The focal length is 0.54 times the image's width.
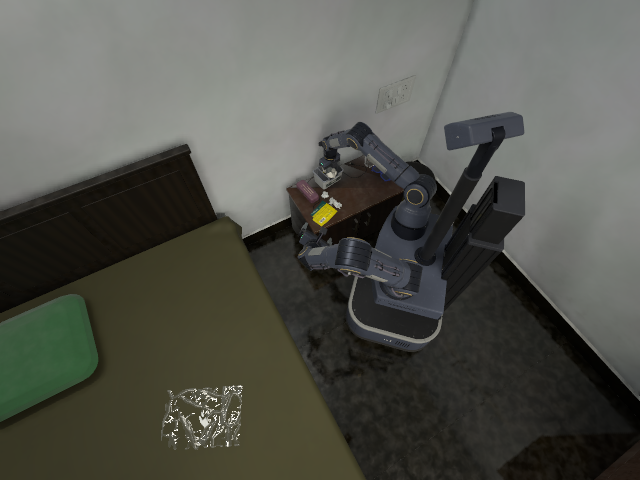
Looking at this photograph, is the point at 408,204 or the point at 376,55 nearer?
the point at 408,204

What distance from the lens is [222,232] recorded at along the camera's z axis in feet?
5.91

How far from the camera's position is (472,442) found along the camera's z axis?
174.5 cm

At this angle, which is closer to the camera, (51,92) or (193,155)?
(51,92)

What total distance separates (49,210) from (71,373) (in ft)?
2.05

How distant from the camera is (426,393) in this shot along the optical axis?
185.4 centimetres

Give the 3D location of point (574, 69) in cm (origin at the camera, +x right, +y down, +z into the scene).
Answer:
(99.5, -66.7, 139.2)

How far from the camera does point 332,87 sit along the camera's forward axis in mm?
1621

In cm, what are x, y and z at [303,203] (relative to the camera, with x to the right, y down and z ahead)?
(-9.0, -20.0, 194.9)

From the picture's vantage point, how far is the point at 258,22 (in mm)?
1223

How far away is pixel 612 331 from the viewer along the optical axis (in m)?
1.74

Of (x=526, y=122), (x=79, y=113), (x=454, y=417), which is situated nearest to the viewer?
(x=79, y=113)

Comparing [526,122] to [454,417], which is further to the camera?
[454,417]

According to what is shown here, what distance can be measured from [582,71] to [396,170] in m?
0.80

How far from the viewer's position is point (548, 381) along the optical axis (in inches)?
74.39

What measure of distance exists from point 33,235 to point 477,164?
1593 millimetres

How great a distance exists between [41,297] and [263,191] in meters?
1.14

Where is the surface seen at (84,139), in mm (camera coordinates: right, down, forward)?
(-817, -349, 1235)

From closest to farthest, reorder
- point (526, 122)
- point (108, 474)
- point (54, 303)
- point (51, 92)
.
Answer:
point (51, 92) < point (108, 474) < point (54, 303) < point (526, 122)

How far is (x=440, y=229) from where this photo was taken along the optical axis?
4.171 feet

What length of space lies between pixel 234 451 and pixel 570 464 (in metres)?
1.59

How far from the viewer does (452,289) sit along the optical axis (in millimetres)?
1509

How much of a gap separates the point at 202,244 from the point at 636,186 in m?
1.86
